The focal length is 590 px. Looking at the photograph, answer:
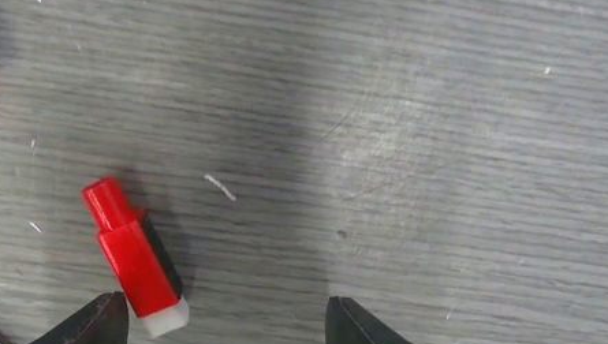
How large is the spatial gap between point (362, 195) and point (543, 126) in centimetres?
4.7

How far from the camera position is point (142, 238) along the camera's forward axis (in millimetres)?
139

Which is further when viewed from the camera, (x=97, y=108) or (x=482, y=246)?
(x=482, y=246)

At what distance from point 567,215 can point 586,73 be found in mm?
36

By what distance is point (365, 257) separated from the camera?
15.7 cm

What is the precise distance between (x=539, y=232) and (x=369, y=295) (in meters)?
0.05

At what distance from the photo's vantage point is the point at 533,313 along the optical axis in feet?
0.55

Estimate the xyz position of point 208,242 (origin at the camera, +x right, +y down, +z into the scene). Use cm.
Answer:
(-2.5, 1.8, 15.1)

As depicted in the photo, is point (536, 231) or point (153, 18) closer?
point (153, 18)

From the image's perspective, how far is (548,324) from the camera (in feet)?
0.55

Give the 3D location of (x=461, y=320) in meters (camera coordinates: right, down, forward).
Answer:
(0.043, 0.041, 0.165)

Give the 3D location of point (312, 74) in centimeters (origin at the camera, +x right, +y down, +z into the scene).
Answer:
(0.1, -2.3, 14.5)

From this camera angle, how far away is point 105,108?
0.14 metres

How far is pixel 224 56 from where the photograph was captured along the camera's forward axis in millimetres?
141

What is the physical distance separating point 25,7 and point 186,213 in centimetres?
6.1

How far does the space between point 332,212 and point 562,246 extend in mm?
63

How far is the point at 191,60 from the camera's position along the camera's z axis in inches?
5.53

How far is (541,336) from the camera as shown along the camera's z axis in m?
0.17

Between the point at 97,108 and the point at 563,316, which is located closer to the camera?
the point at 97,108

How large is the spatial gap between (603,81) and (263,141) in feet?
0.27

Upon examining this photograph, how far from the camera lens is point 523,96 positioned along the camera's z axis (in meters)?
0.15
